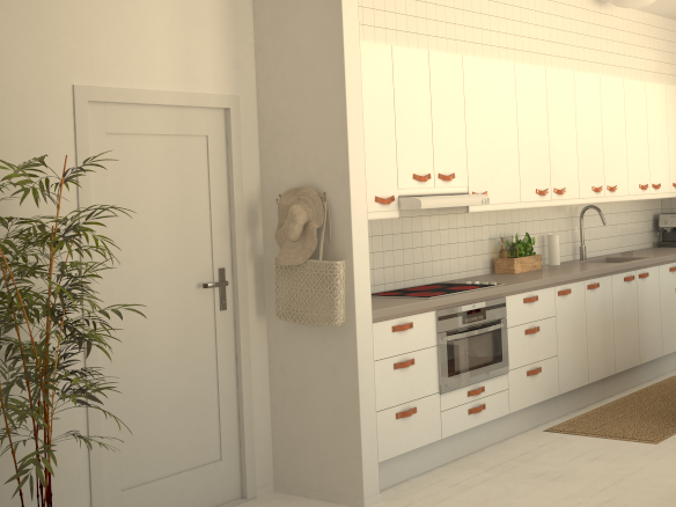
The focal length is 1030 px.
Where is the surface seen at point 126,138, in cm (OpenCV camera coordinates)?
(-96, -53, 477)

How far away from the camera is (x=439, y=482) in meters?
5.38

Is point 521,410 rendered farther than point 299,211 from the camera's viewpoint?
Yes

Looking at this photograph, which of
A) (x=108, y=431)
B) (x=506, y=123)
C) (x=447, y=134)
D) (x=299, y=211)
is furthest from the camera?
(x=506, y=123)

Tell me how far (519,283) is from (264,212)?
172 centimetres

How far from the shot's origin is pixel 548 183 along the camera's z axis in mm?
6888

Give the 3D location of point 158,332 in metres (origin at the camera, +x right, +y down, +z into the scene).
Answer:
(-0.83, 0.36, 4.92)

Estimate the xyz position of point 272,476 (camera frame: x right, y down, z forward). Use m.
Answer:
(-0.33, 1.14, 5.43)

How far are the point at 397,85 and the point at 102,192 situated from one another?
181 cm

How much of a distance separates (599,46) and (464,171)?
208 cm

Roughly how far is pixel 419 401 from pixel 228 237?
131cm

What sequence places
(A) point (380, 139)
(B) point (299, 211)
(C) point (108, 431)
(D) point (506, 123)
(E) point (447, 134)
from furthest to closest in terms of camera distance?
(D) point (506, 123), (E) point (447, 134), (A) point (380, 139), (B) point (299, 211), (C) point (108, 431)

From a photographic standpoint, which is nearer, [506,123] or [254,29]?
[254,29]

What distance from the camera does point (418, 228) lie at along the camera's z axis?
635cm

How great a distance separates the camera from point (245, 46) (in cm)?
527

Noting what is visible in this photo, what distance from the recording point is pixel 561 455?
5730mm

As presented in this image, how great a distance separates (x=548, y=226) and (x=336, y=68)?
3107 millimetres

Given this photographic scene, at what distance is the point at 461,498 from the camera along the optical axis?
16.7 ft

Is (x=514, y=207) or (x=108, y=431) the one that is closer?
(x=108, y=431)

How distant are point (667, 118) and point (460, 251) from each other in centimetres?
283

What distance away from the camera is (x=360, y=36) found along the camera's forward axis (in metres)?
5.43

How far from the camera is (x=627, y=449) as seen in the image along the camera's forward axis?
5755 millimetres

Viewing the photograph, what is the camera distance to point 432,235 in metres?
6.46
